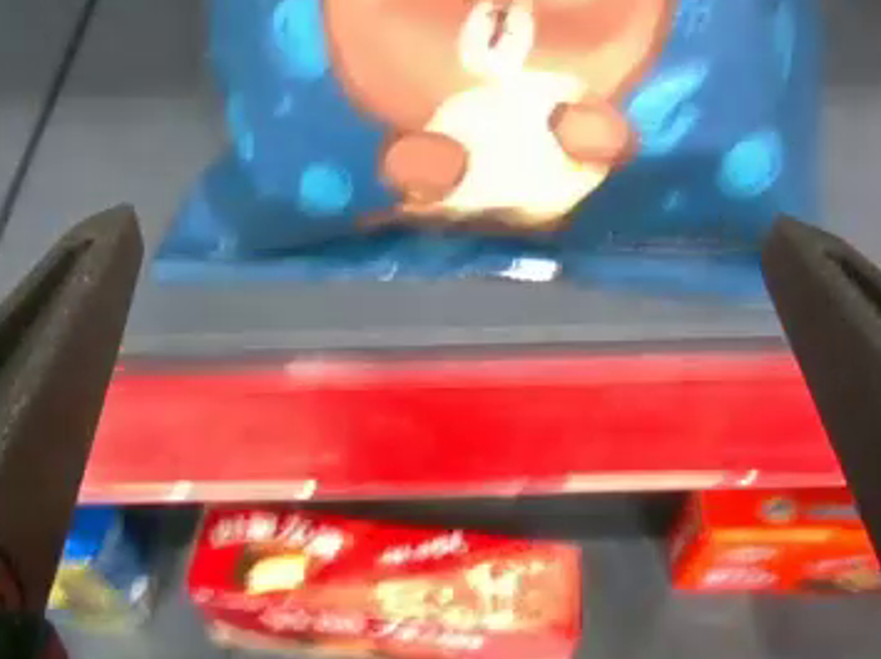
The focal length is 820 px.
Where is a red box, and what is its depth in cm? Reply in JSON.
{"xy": [449, 600], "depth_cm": 44.6}
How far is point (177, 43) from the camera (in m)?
0.30
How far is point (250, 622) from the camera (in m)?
0.49
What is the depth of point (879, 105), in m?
0.26
